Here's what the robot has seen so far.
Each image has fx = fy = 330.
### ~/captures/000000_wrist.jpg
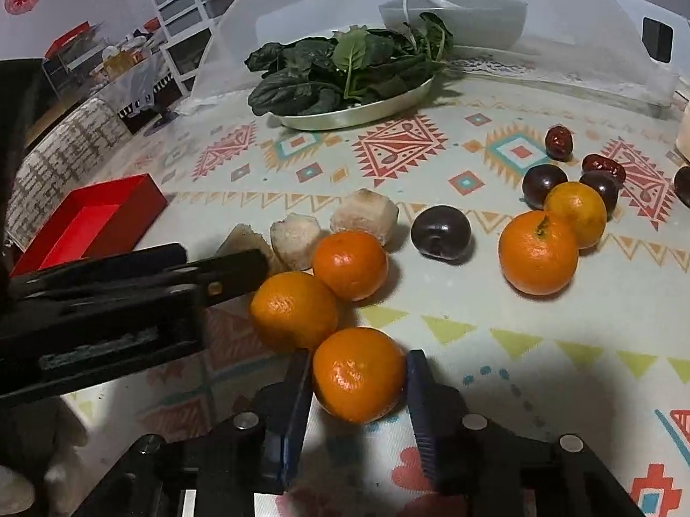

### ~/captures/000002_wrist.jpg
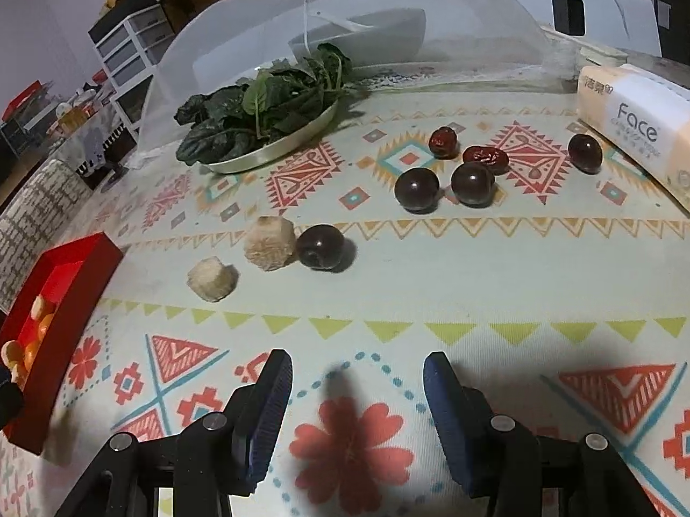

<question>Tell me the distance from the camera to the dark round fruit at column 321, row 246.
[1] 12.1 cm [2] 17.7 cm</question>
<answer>[2]</answer>
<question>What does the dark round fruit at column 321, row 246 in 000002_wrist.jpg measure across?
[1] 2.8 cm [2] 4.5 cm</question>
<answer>[1]</answer>
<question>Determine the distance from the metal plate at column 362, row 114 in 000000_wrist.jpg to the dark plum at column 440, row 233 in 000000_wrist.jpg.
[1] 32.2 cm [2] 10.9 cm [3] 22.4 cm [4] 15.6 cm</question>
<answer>[4]</answer>
